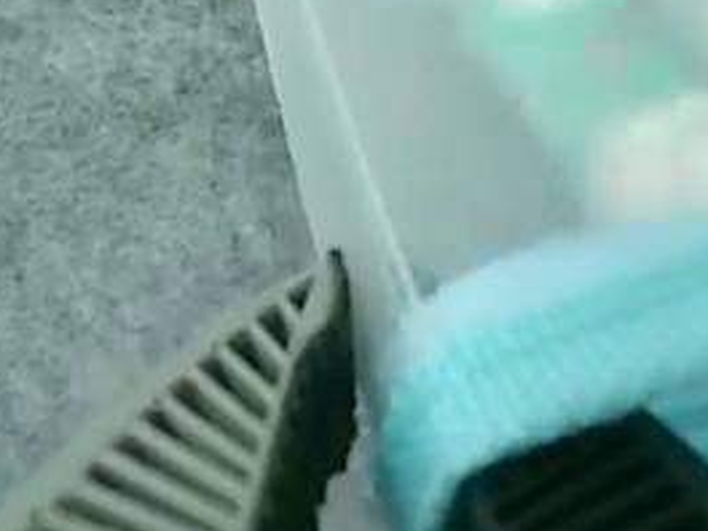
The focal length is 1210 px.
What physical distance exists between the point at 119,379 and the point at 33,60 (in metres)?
0.055

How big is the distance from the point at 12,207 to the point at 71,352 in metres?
0.026

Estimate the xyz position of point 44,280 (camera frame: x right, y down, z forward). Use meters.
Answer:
(-0.047, 0.002, 0.195)

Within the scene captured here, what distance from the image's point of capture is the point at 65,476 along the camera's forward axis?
0.327 ft

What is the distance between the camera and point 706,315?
0.338 feet

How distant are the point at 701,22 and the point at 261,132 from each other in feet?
0.241

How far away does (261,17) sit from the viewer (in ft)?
0.608

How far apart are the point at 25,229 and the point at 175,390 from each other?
0.317 ft

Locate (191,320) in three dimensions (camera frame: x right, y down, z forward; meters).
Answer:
(-0.025, 0.008, 0.192)

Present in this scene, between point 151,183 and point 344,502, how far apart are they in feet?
0.192

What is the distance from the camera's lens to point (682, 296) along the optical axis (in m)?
0.104

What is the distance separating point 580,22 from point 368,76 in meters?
0.035

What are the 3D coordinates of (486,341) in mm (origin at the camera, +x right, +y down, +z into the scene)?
(11, 7, 103)

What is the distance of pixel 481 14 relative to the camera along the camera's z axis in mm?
189

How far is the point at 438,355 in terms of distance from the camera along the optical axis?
0.342ft

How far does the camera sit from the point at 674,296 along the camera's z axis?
0.104 meters

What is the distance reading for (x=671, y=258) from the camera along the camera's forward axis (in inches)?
4.19

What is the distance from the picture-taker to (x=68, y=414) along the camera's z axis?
0.624ft
